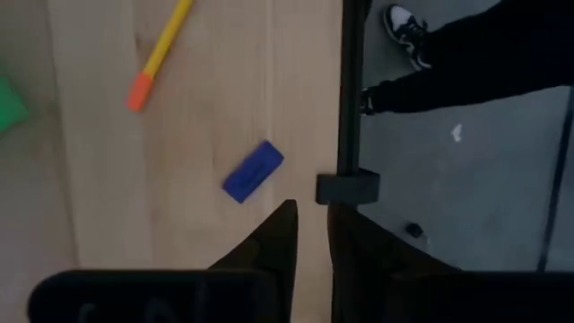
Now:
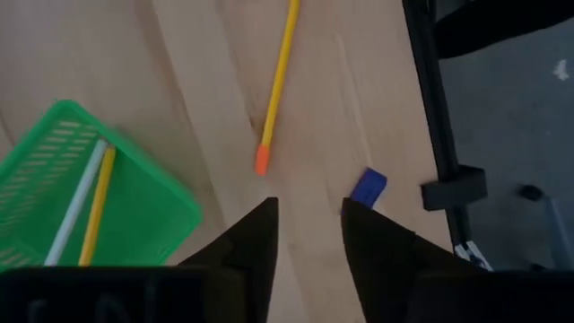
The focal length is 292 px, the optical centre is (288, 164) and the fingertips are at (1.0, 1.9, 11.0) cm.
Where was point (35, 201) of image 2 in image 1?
out of view
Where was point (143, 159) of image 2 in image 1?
out of view
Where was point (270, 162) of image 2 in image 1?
[149, 97]
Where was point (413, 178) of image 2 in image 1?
[312, 165]
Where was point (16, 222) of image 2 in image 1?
out of view
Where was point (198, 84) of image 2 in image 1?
out of view
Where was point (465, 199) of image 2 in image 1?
[357, 199]
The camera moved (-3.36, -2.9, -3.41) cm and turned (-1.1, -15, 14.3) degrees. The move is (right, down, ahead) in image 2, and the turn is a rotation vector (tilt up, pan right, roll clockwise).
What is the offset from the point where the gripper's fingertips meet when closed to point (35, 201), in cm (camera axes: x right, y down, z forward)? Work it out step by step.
Same point in image 1: out of view, so can't triangulate
Depth ~ 22.2 cm
Right of the camera ~ -19.6 cm
Down from the camera ~ 2.9 cm
From the fingertips = (right, down, depth) - fingertips = (-19.6, 2.9, 22.2) - (1.0, 1.9, 11.0) = (-20.6, 1.0, 11.2) cm
Between the fingers? no
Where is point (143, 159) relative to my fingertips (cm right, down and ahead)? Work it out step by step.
Same point in image 1: out of view, so can't triangulate
Depth ~ 19.3 cm
Right of the camera = (x - centre x) * depth / focal length = (143 - 288) * 19.3 / 292 = -9.6 cm
Down from the camera = (y - centre y) * depth / focal length = (159 - 164) * 19.3 / 292 = -0.3 cm
From the fingertips = (right, down, depth) - fingertips = (-9.6, -0.3, 19.3) - (1.0, 1.9, 11.0) = (-10.6, -2.2, 8.3) cm
Between the fingers? no
